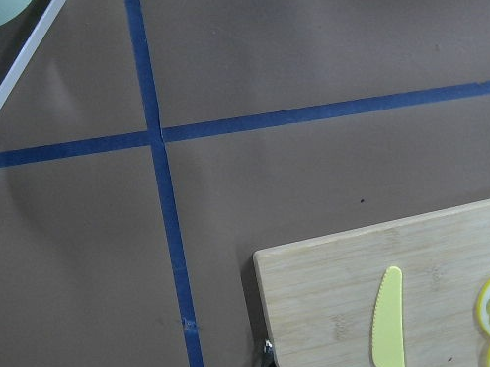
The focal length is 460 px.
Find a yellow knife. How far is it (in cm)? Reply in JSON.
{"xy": [386, 339], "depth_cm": 32.7}
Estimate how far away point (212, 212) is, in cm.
32.1
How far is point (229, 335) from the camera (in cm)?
32.9
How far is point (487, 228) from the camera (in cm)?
32.9
